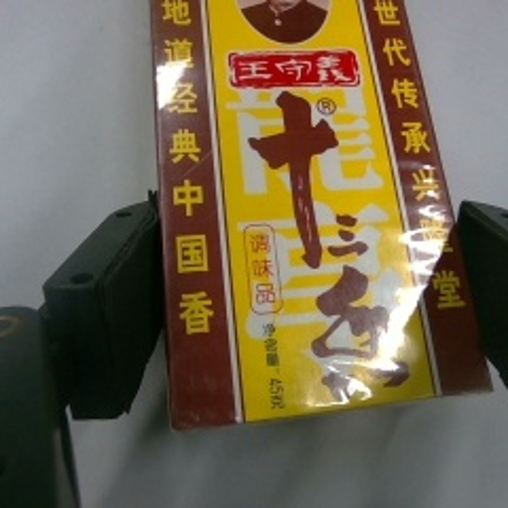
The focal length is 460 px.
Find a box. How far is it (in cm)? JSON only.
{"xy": [320, 312], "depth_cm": 8.0}
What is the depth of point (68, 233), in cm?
10.3
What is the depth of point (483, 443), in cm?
10.3
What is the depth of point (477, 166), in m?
0.124
